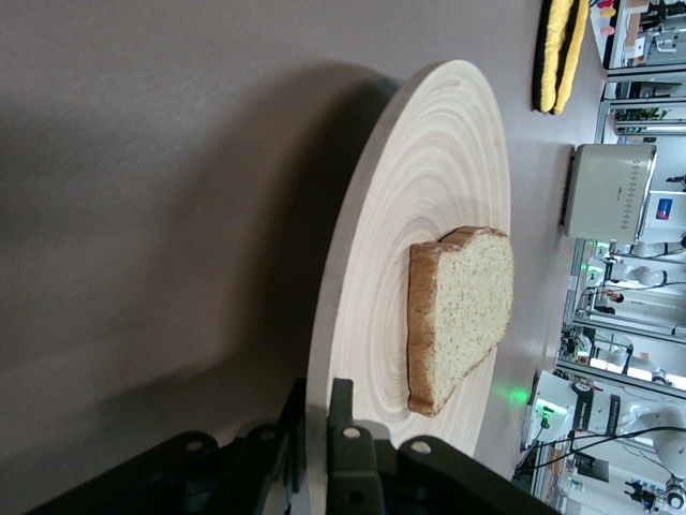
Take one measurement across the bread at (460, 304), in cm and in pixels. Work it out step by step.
Real span ≈ 11.1 cm
Opposite edges: (460, 229), (460, 380)
Span in the image = 380 - 229 = 151 px
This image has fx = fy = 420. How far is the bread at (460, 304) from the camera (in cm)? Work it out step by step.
Distance from the camera = focal length × real span / span in the image = 420 × 11.1 / 151 = 30.9 cm
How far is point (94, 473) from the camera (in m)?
0.127
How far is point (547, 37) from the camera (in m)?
0.532
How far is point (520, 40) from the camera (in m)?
0.467
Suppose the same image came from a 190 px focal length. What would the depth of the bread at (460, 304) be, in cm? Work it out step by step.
Distance from the camera = focal length × real span / span in the image = 190 × 11.1 / 151 = 14.0 cm
